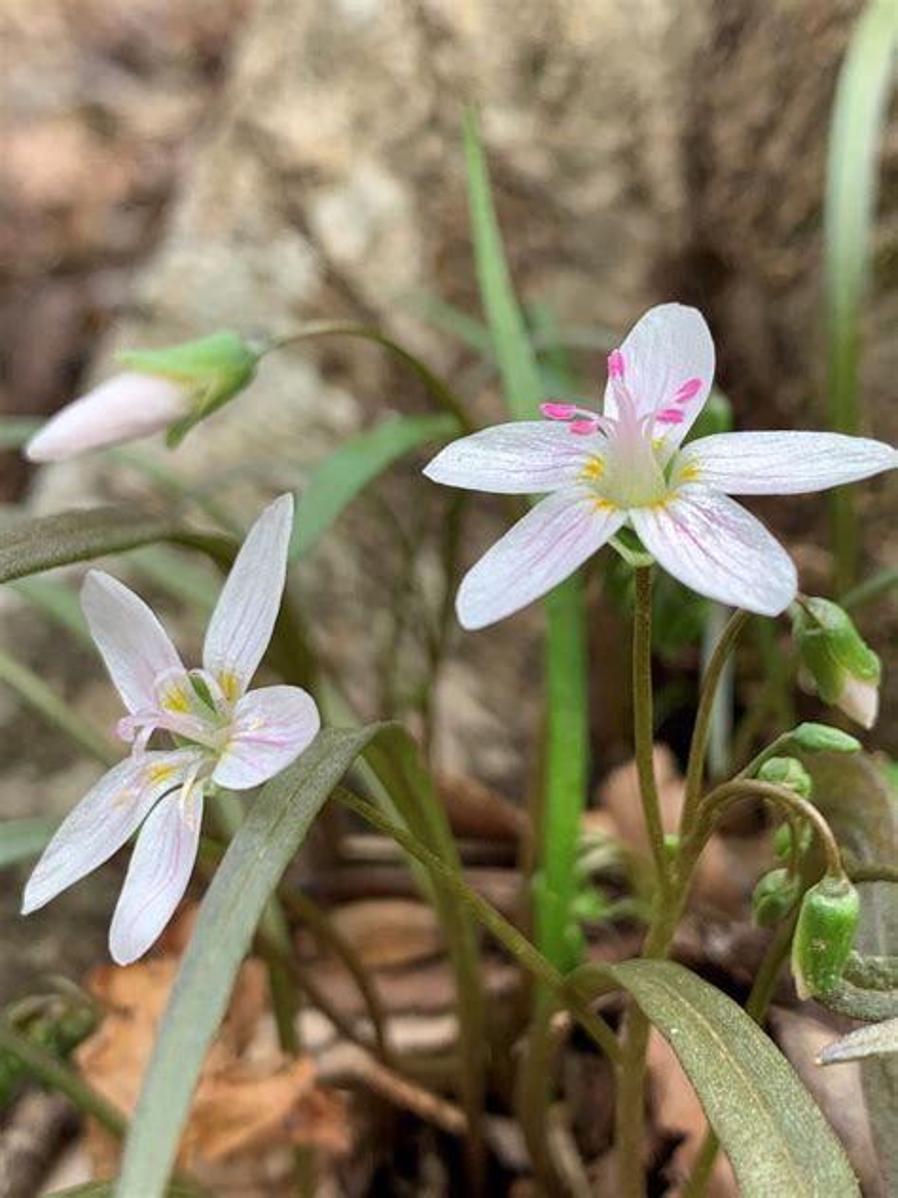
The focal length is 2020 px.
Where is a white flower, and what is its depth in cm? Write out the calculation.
Position in the image: (197, 730)
Edge pixels: (114, 958), (285, 495)
Size in pixels = sqrt((285 - 114)**2 + (958 - 495)**2) = 494 px
True size ~ 2.1 cm
Distance = focal length * true size / size in pixels = 2020 * 2.1 / 494 = 8.6 cm
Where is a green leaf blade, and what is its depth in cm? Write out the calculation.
Position in the image: (226, 952)
Edge pixels: (120, 1195), (324, 732)
Size in pixels = sqrt((324 - 120)**2 + (1195 - 732)**2) = 506 px
True size ~ 1.9 cm
Distance = focal length * true size / size in pixels = 2020 * 1.9 / 506 = 7.6 cm
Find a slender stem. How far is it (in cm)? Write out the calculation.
Position in the image: (645, 726)
Edge pixels: (637, 571), (660, 889)
Size in pixels = sqrt((660 - 637)**2 + (889 - 571)**2) = 319 px
True size ~ 1.3 cm
Distance = focal length * true size / size in pixels = 2020 * 1.3 / 319 = 8.2 cm
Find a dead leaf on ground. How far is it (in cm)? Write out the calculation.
Position in the image: (228, 1077)
Edge pixels: (89, 986), (349, 1145)
Size in pixels = sqrt((349 - 89)**2 + (1145 - 986)**2) = 305 px
True size ~ 1.8 cm
Distance = focal length * true size / size in pixels = 2020 * 1.8 / 305 = 11.9 cm
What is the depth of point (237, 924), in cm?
7.4
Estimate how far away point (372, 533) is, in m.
0.160
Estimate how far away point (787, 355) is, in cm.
15.7
